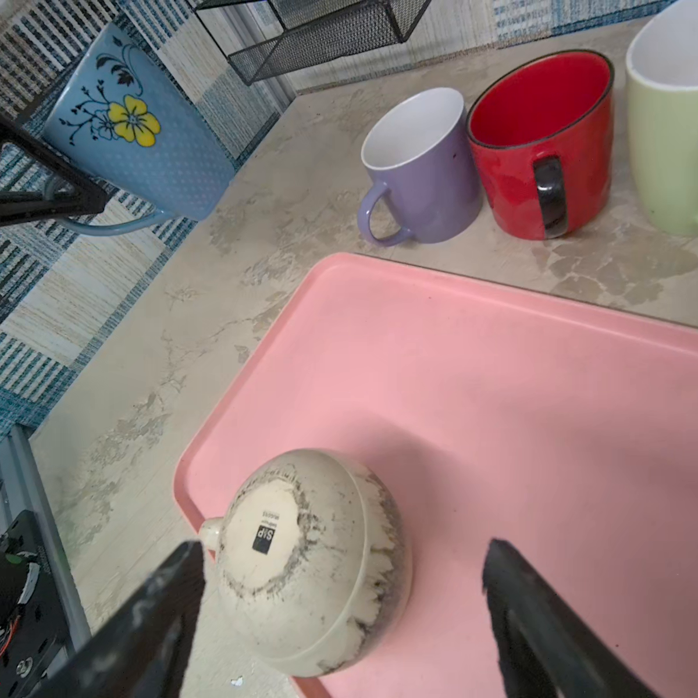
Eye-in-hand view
Which of the two, the handle at (546, 168) or the red mug at (542, 117), is closer to the fingers of the gripper?
The handle.
in gripper frame, up/down to the light blue mug at (124, 124)?
Up 92 mm.
Along the approach vector, what's the offset from the TCP to the light blue mug at (124, 124)?
Approximately 212 mm.
My fingers vs the light blue mug at (124, 124): how far apart, left to right?
Left 132 mm.
